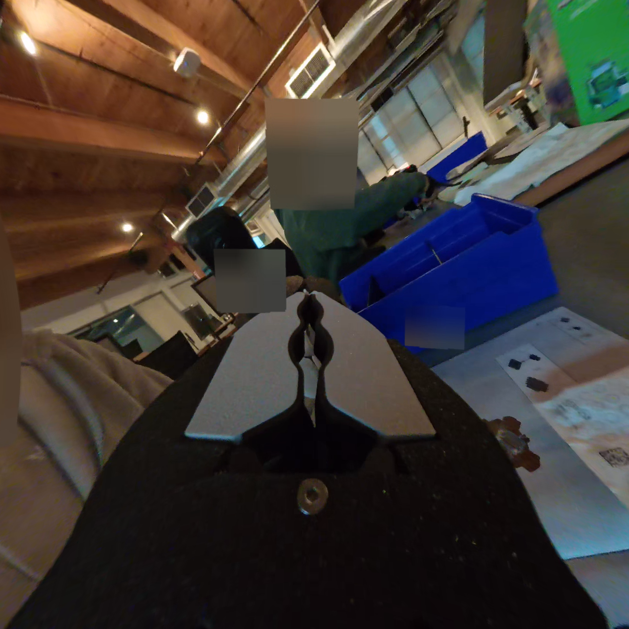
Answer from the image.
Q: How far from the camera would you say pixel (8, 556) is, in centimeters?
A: 17.2 cm
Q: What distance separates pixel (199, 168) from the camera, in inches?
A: 191.8 in
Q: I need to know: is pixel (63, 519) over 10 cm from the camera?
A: yes
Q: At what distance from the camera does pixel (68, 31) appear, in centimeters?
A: 215.1 cm
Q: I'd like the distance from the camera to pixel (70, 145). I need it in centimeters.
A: 257.0 cm
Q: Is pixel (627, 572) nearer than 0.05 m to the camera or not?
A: no
